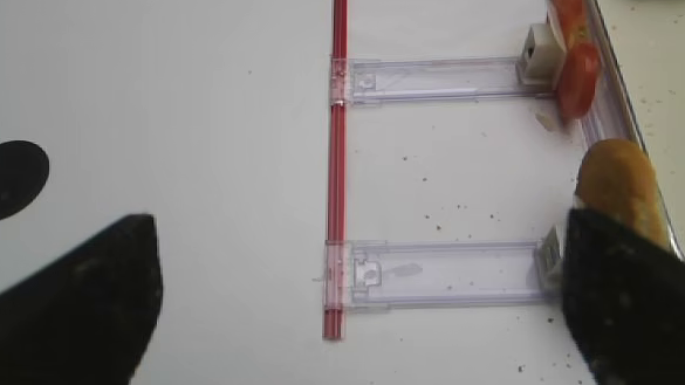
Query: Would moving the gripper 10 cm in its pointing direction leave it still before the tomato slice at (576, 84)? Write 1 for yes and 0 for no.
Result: 1
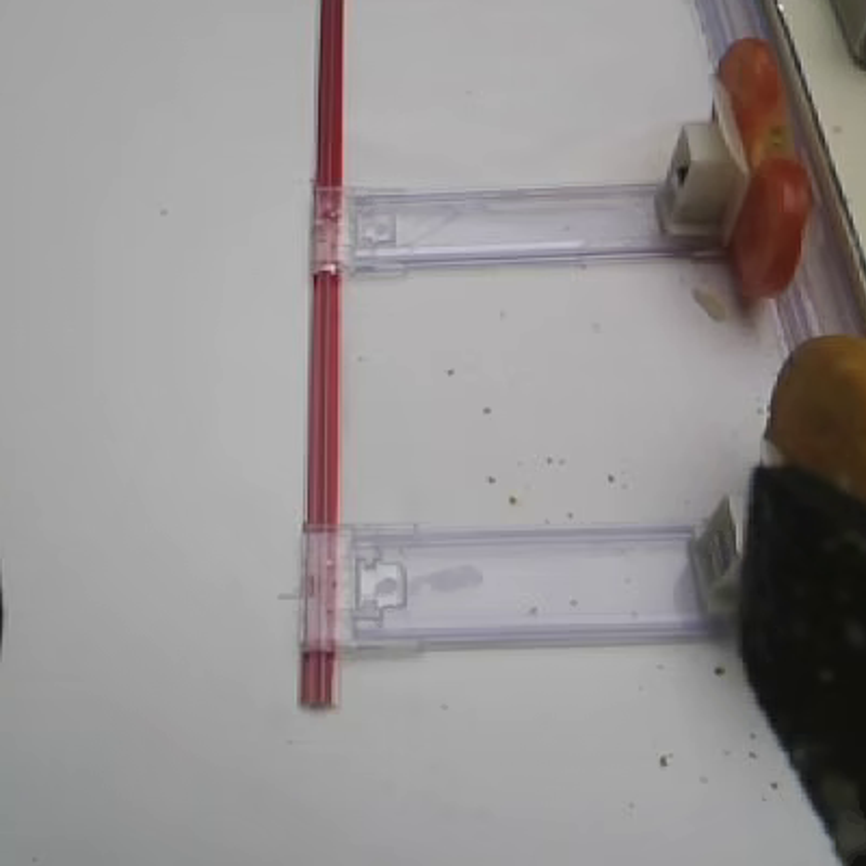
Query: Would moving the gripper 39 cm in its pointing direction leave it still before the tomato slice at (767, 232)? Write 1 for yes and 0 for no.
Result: 0
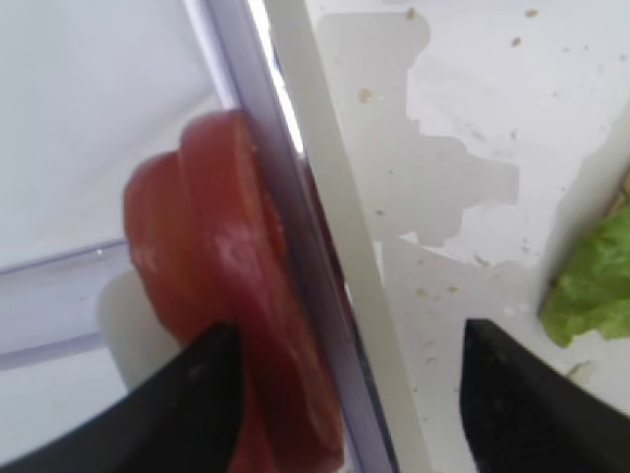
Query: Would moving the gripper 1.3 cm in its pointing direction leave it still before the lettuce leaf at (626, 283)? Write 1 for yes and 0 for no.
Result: 1
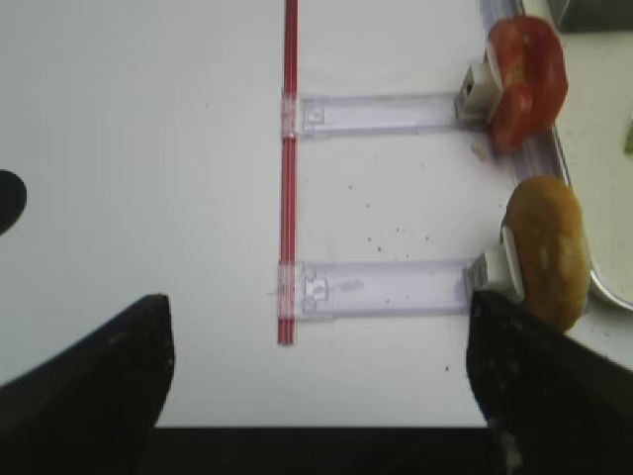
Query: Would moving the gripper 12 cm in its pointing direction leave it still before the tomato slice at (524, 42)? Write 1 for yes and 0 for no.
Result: 1
